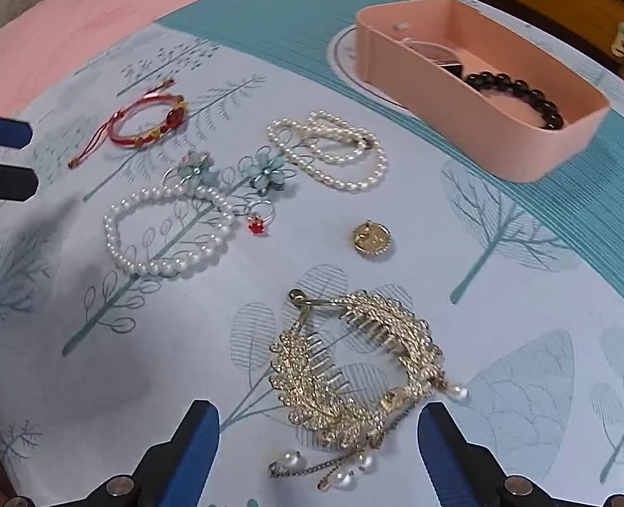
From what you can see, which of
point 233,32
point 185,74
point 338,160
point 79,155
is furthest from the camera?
point 233,32

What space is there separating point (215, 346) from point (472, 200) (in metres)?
0.16

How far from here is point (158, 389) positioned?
6.26 inches

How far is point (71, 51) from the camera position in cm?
70.2

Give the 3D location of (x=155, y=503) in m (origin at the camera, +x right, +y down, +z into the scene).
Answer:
(-0.033, 0.050, 0.063)

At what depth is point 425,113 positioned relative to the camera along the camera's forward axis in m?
0.24

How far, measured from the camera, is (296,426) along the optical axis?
149 millimetres

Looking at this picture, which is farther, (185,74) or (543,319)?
(185,74)

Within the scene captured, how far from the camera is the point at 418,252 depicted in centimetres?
19.3

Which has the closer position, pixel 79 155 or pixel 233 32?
pixel 79 155

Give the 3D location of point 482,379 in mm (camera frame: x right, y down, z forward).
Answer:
(78, 55, 156)

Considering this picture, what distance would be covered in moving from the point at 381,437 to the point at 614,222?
218 mm

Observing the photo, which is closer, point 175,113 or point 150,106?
point 175,113

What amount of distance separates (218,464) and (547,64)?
14.01 inches

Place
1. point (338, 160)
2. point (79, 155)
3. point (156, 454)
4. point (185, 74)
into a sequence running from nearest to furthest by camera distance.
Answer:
1. point (156, 454)
2. point (338, 160)
3. point (79, 155)
4. point (185, 74)

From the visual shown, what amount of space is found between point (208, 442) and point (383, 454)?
7.9cm

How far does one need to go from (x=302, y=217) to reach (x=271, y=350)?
75mm

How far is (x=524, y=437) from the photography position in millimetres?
140

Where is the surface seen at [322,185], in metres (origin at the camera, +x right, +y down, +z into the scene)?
(0.006, -0.039, 0.219)

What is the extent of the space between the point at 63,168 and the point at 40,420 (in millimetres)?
190

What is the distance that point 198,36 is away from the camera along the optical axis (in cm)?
34.9

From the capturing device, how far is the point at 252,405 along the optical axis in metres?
0.15

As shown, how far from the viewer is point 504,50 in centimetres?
27.7
